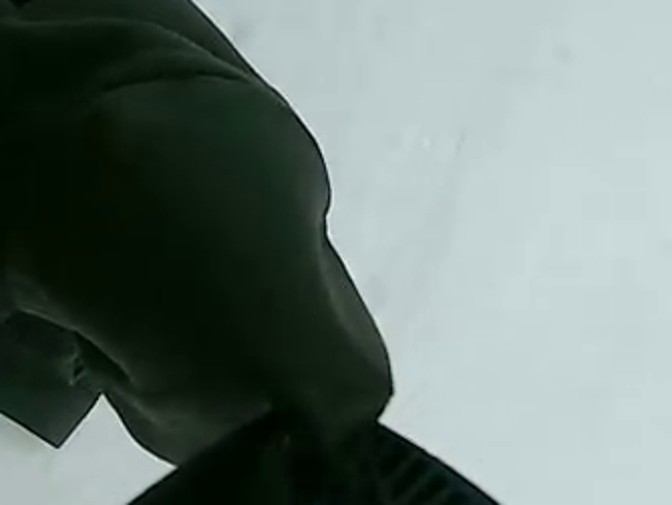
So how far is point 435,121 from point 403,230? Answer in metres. About 0.042 metres apart.
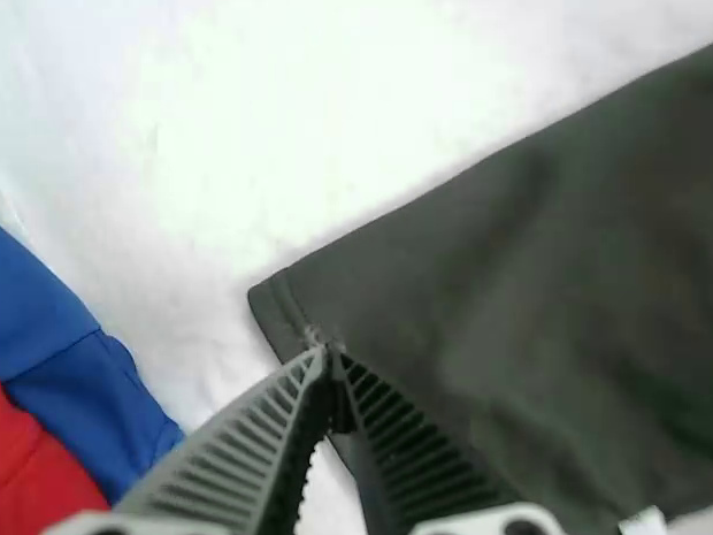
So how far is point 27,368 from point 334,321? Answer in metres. About 0.119 metres apart.
